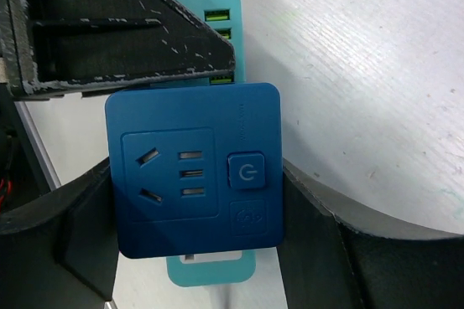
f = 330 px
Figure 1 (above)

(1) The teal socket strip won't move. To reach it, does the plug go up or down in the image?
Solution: up
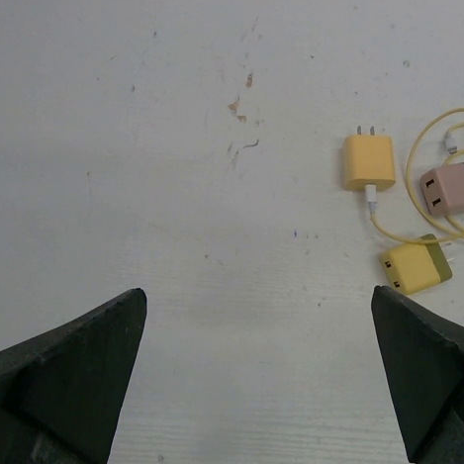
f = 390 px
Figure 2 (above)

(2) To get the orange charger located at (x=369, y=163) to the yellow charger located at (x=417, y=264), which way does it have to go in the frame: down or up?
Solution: down
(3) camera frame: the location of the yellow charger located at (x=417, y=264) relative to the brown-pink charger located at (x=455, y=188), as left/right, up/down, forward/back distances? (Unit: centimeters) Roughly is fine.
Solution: left 4 cm / down 6 cm / back 2 cm
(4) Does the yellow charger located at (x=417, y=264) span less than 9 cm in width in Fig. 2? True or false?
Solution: true
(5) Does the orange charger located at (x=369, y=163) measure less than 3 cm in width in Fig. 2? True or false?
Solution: false
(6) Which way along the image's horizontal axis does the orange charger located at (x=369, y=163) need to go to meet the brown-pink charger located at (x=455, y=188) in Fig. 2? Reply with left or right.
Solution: right
